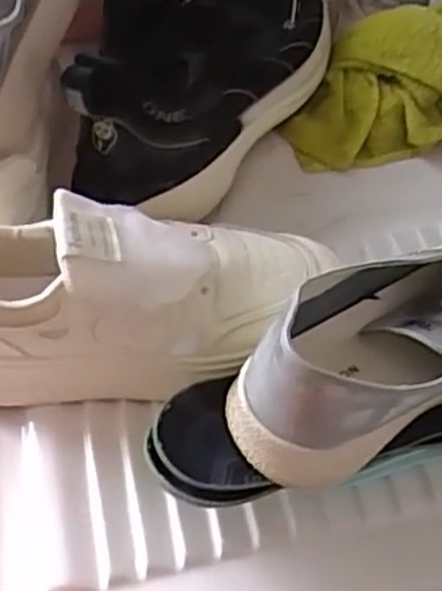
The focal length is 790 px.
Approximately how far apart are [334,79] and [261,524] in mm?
393

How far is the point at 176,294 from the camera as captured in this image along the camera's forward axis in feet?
1.45

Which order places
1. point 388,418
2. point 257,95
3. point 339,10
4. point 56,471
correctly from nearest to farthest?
point 388,418
point 56,471
point 257,95
point 339,10

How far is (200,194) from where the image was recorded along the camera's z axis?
1.919 ft

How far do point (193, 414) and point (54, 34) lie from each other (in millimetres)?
317

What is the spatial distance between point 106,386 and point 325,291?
0.15m

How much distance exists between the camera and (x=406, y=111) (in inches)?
25.39

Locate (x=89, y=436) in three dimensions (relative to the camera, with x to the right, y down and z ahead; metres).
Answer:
(-0.082, 0.088, 0.498)

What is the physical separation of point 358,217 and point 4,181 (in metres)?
0.27

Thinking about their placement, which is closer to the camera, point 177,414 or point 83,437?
point 177,414

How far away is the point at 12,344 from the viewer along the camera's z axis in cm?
46.3

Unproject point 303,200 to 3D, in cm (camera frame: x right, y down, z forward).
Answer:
(6.5, -7.5, 61.9)

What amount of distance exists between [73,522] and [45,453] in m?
0.05

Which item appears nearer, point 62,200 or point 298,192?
point 62,200

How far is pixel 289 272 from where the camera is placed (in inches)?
19.10

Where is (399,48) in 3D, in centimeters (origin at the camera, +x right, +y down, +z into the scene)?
(14.9, -20.6, 64.7)

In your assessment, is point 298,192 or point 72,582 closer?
point 72,582

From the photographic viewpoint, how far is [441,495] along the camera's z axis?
0.47 metres

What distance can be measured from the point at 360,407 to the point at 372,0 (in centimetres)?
48.0

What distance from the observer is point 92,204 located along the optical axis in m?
0.47

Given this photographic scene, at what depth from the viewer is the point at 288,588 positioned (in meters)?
0.44

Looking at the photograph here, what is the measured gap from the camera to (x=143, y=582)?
17.56 inches

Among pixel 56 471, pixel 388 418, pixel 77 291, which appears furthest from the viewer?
pixel 56 471
